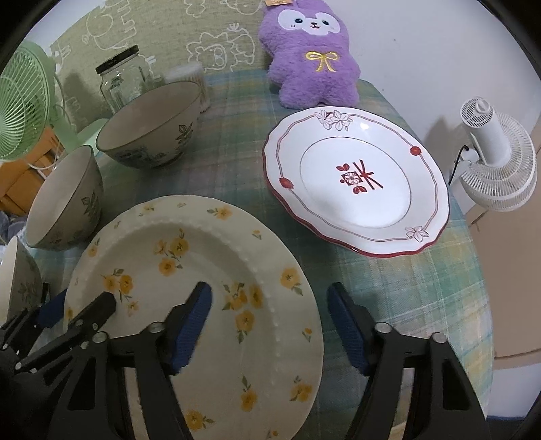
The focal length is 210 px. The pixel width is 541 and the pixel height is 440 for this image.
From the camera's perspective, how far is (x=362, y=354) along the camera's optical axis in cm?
6.5

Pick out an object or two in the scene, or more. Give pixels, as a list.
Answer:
- white fan (497,162)
- purple plush toy (311,51)

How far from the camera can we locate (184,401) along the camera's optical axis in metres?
0.099

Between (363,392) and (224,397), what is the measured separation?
0.094 m

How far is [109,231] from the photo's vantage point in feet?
0.448

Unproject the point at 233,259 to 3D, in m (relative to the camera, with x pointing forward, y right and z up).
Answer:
(0.128, -0.022, -0.017)

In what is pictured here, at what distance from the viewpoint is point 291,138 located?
0.179 metres

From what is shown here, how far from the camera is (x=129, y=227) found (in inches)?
5.48

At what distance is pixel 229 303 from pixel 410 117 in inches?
23.04

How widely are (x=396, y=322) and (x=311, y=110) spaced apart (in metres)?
0.214

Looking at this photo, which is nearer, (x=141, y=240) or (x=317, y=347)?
(x=317, y=347)

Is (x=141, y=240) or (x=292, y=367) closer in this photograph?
(x=292, y=367)

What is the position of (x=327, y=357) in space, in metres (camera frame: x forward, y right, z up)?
(0.118, 0.039, -0.084)

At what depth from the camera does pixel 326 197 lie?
17.0 cm

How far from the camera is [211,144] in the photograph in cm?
22.0

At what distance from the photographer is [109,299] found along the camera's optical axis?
4.72 inches

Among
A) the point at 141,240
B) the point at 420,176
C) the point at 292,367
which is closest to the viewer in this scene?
the point at 292,367

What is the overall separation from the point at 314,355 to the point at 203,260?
9.5 cm
